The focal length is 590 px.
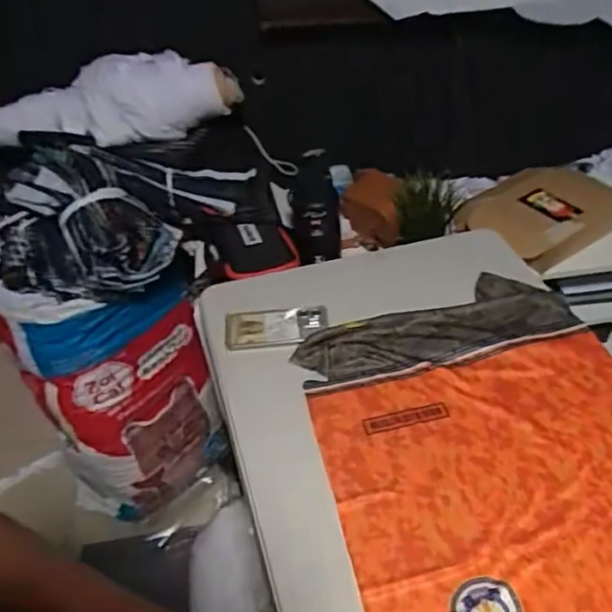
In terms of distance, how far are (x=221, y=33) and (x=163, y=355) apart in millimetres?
689

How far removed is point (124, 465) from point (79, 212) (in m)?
0.63

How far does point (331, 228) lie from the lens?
1341 millimetres

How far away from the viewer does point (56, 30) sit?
1.20 metres

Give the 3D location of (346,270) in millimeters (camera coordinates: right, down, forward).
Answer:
(82, -65, 1147)

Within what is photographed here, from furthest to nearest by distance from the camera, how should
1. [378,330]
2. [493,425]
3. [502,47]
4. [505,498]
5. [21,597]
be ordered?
[502,47] → [378,330] → [493,425] → [505,498] → [21,597]

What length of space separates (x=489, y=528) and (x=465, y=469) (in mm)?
89

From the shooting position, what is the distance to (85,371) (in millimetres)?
1248

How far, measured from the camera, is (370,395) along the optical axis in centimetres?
88.5

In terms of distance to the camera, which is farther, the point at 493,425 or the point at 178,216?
the point at 178,216

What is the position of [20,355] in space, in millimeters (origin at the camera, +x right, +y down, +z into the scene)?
(-555, 104, 1240)

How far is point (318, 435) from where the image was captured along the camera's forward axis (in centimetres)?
83.6

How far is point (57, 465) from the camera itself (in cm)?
182.1

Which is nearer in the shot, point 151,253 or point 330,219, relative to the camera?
point 151,253

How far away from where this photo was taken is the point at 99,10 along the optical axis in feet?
3.67

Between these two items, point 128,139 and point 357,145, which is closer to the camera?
point 128,139

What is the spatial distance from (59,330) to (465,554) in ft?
2.88

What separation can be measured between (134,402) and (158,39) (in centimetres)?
74.8

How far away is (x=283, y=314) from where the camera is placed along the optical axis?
100.9cm

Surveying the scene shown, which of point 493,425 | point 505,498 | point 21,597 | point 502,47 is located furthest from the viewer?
point 502,47

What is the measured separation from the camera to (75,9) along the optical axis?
113.1cm

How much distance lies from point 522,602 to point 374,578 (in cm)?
17.2

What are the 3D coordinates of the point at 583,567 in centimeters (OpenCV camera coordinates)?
(33.1, 31.4, 64.5)
